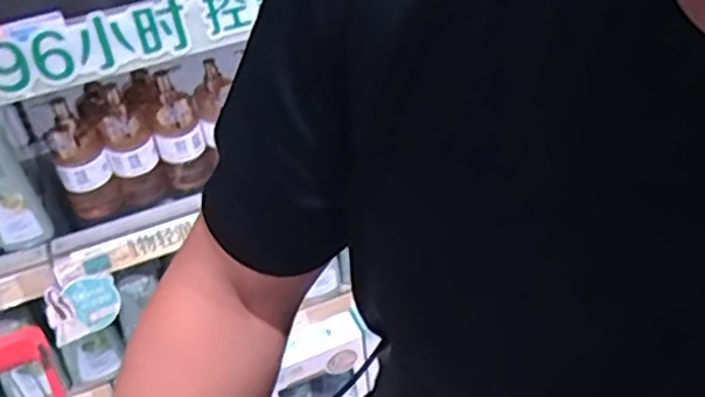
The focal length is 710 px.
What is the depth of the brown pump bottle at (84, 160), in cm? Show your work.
Edges: (56, 98), (105, 219)
Real size ≈ 19.7 cm
Size in the image = √((105 − 56)² + (219 − 98)²) = 131 px
Depth = focal length × real size ÷ size in the image = 710 × 19.7 ÷ 131 = 106.8 cm
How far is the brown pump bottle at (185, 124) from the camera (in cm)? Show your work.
Edges: (159, 70), (200, 189)
Real size ≈ 19.6 cm
Size in the image = √((200 − 159)² + (189 − 70)²) = 126 px
Depth = focal length × real size ÷ size in the image = 710 × 19.6 ÷ 126 = 110.4 cm
